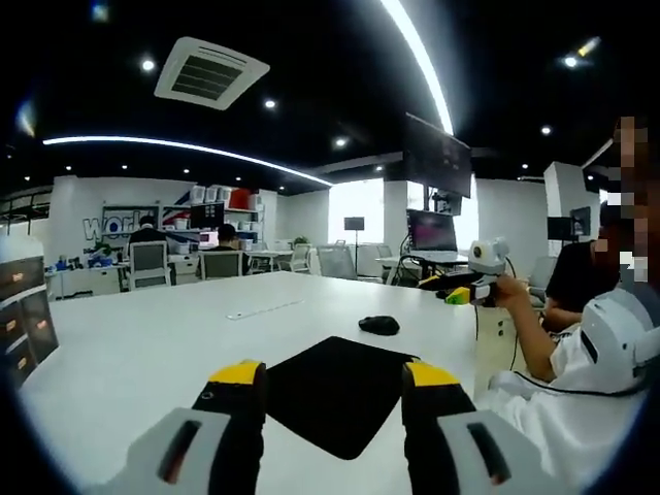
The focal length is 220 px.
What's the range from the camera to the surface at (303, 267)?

Approx. 406.3 centimetres.

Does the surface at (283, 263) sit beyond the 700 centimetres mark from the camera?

No.

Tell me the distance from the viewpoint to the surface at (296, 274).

Approx. 133.3 centimetres.

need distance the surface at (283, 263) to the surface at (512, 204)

Approx. 495.5 centimetres.

